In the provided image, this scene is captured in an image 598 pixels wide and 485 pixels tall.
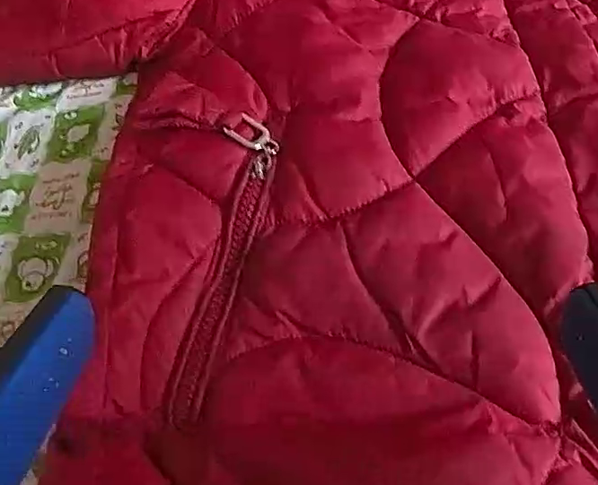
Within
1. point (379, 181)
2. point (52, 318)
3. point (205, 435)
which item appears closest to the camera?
point (52, 318)

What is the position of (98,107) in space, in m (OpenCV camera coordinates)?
(-0.127, -0.080, 0.322)

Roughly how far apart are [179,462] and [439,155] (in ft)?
0.542

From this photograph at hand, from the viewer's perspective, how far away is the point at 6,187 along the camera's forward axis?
306mm

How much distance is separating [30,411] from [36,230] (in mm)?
228

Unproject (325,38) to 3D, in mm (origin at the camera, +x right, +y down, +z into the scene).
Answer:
(13, -104, 270)

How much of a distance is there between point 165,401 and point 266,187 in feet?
0.334

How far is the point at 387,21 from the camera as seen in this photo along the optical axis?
0.886 feet

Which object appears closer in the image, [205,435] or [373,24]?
[205,435]

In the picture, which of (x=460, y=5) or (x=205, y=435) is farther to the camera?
(x=460, y=5)

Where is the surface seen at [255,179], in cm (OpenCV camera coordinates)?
(-1.9, -2.8, 24.4)

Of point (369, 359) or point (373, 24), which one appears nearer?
point (369, 359)

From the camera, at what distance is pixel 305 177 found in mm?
241

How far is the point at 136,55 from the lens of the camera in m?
0.317

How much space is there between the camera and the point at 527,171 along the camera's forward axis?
0.224 metres

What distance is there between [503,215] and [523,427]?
0.088 metres

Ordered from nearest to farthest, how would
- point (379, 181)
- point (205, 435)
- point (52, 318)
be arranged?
point (52, 318) < point (205, 435) < point (379, 181)

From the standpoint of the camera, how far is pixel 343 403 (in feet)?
0.647

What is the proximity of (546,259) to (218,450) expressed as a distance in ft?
0.476

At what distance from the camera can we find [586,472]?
0.546ft

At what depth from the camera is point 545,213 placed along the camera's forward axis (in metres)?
0.214

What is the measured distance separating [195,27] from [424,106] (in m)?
0.150

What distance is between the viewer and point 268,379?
20.8 centimetres
